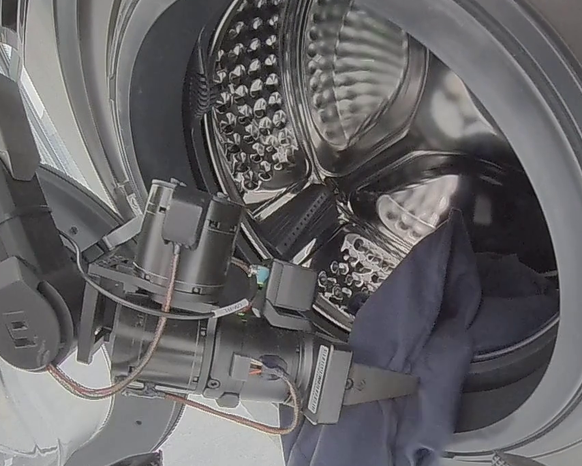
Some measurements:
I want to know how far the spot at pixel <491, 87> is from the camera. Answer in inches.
It's 3.0 inches away.
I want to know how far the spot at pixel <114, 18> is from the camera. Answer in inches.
It's 7.1 inches away.
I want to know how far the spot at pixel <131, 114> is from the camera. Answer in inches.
It's 8.5 inches away.
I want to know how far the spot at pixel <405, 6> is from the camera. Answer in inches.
It's 3.2 inches away.
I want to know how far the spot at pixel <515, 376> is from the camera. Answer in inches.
It's 7.0 inches away.
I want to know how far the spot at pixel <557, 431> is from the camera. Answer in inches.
It's 4.5 inches away.
